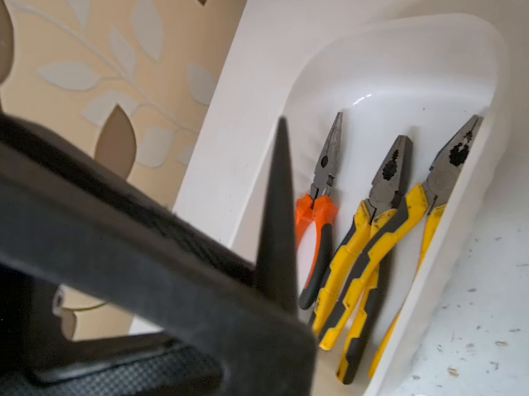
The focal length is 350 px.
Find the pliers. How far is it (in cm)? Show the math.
Pixel: (362, 249)
Edges: (332, 346), (406, 136)
Size in pixels = sqrt((406 - 332)**2 + (346 - 136)**2) = 223 px
Actual size ~ 15.1 cm
Depth = focal length * actual size / size in pixels = 350 * 15.1 / 223 = 23.7 cm
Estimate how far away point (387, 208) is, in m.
0.247
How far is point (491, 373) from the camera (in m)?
0.201
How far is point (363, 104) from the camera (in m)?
0.302
